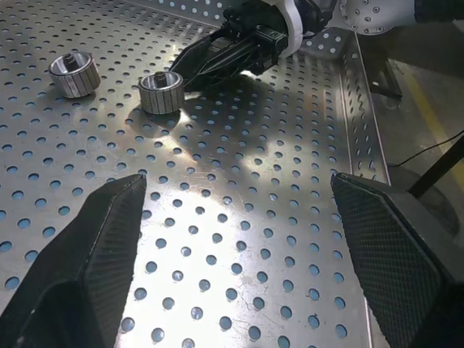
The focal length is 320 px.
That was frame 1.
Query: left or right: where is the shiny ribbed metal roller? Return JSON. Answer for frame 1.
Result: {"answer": "left"}
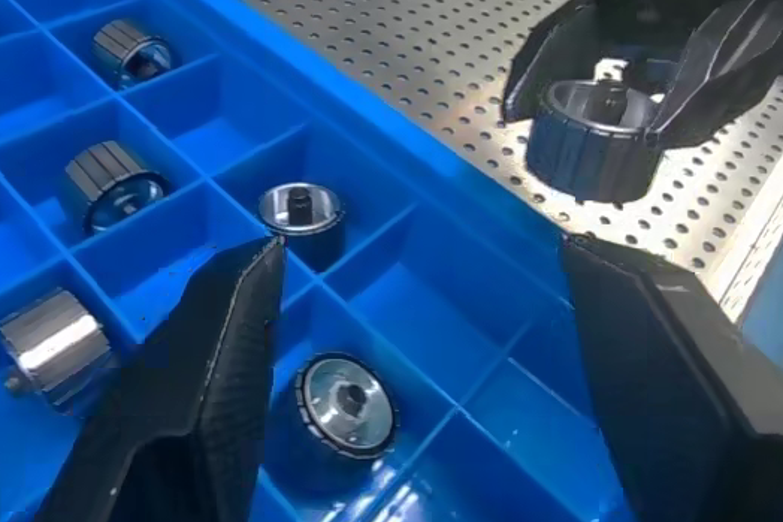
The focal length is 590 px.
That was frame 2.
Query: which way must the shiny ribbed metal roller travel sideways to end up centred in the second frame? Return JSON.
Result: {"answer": "right"}
